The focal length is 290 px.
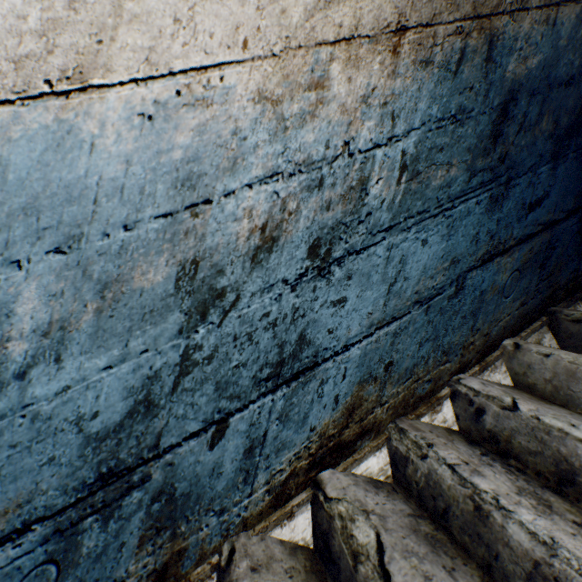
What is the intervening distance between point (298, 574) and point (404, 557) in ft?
0.93

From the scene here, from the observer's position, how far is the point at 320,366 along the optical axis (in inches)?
34.4

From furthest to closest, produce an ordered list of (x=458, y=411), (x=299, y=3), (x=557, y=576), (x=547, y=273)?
(x=547, y=273) > (x=458, y=411) > (x=299, y=3) > (x=557, y=576)

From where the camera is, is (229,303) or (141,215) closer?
(141,215)

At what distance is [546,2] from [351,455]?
175 cm

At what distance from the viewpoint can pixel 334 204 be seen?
32.5 inches

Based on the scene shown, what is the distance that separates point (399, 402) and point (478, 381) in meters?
0.31

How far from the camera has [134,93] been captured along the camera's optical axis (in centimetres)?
61

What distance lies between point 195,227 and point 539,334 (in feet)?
4.73

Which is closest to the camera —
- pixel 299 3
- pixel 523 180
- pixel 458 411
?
pixel 299 3

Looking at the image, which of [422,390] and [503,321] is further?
[503,321]

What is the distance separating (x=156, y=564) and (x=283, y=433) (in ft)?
1.47

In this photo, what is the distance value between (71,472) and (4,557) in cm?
21

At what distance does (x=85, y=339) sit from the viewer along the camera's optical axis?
2.08ft

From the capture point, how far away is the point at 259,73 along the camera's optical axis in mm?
706

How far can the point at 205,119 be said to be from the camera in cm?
67

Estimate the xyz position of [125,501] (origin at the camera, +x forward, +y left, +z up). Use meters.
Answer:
(0.71, 0.40, -0.51)

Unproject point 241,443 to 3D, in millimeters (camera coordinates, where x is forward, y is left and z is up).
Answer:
(805, 137, -421)

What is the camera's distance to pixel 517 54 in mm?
1033

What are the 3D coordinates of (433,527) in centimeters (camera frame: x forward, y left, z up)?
(78, -38, -63)

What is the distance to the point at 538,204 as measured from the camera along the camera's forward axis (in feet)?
3.88

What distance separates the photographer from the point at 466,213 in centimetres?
103
